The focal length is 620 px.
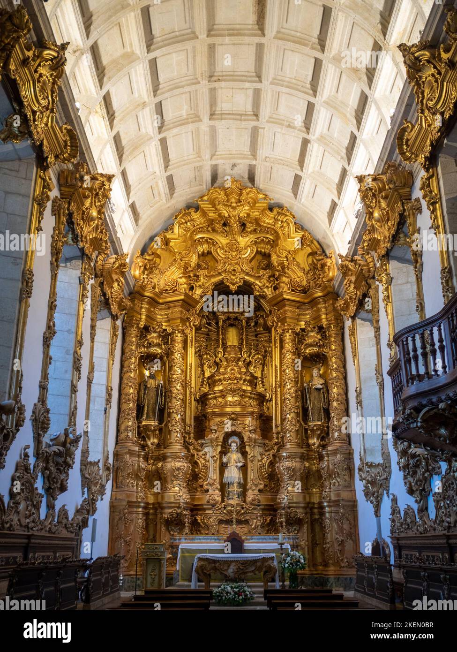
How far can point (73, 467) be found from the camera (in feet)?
47.2

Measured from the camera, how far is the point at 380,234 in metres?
15.2

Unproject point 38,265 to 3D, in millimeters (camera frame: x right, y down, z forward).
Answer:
(-3650, -1158, 12000)

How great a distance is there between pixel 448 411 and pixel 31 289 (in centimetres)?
714

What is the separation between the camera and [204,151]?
2094 centimetres

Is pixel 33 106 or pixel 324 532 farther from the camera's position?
pixel 324 532

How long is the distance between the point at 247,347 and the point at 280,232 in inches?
171

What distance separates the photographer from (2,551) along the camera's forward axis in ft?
32.7

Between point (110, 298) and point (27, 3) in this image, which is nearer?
point (27, 3)

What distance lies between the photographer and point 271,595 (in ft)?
36.1

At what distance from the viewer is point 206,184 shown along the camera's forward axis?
2270 centimetres

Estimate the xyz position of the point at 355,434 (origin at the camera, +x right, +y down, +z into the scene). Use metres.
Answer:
(3.93, 3.36, 19.39)

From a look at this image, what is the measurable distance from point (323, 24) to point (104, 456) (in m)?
13.0

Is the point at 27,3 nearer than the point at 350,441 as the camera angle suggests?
Yes

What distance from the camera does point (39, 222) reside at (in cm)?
1153

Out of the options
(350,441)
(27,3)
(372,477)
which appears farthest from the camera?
(350,441)

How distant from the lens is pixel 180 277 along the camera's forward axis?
2220 centimetres

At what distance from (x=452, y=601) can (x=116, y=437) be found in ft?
42.0

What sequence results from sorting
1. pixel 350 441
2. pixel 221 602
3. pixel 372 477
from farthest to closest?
pixel 350 441
pixel 372 477
pixel 221 602

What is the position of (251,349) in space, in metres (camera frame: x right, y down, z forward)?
(0.86, 0.87, 22.89)

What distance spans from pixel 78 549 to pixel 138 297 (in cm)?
908

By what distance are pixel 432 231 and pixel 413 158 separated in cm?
155

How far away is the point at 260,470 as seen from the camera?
2075cm
